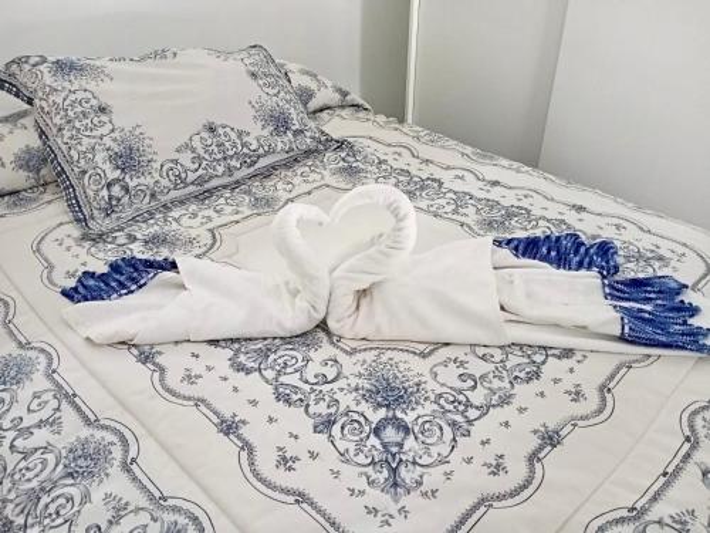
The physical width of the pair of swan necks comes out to 19 cm.
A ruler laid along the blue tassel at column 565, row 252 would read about 19 cm.
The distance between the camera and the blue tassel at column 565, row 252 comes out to 145 cm.
